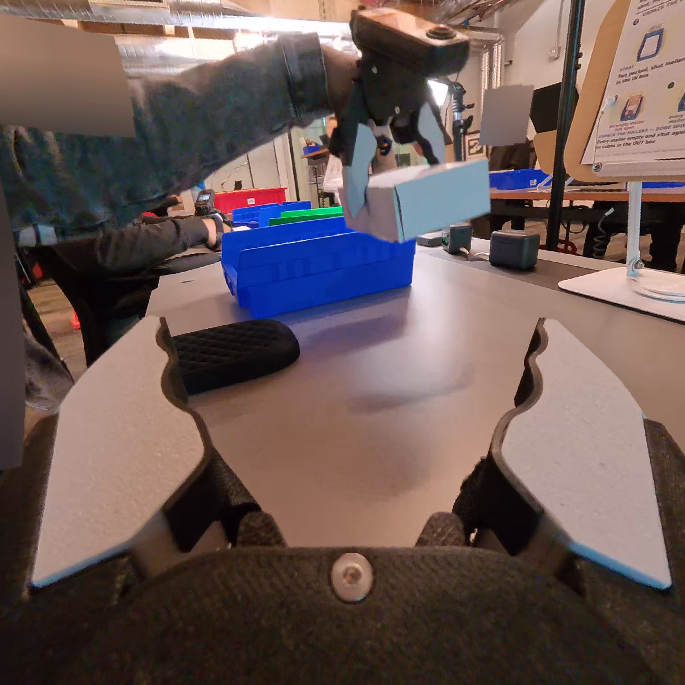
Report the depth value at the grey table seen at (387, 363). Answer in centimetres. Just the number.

37.4

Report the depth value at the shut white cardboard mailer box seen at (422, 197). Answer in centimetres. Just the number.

33.8

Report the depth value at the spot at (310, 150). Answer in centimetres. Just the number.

488.7

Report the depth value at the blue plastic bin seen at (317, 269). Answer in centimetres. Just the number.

52.1

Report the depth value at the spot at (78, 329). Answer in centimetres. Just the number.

277.0

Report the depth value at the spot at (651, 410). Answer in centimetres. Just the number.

27.0

